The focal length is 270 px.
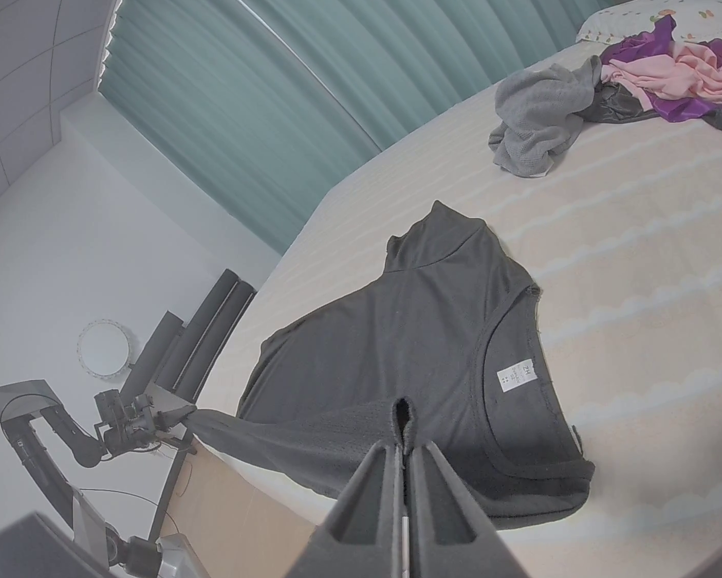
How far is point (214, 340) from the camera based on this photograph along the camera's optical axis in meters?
2.123

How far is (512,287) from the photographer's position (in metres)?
0.236

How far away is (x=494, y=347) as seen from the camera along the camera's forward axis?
0.220 meters

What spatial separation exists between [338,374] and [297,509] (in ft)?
0.621

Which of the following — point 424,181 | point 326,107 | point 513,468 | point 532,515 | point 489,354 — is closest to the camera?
point 532,515

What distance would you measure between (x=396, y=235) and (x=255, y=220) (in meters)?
2.463

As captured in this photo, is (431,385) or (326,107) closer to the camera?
(431,385)

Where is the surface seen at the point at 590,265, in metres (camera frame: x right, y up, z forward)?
(0.214, 0.026, 0.196)

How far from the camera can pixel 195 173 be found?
2.190 meters

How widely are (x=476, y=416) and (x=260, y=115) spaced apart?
224.8 centimetres

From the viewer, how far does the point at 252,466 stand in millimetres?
381

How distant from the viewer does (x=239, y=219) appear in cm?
267.4

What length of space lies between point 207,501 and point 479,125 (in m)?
2.419

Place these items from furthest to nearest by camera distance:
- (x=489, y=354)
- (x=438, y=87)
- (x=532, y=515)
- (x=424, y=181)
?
(x=438, y=87), (x=424, y=181), (x=489, y=354), (x=532, y=515)

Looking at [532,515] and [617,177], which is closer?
[532,515]

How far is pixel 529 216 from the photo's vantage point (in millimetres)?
293

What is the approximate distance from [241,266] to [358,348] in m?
2.520

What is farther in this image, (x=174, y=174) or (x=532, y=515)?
(x=174, y=174)

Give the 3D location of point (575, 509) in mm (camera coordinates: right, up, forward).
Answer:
(127, -135, 98)

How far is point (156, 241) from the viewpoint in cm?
202.6

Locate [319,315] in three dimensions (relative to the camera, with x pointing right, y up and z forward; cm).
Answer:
(-8.4, -5.4, 53.8)

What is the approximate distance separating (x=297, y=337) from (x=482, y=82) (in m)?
1.544

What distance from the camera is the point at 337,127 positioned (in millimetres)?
1647
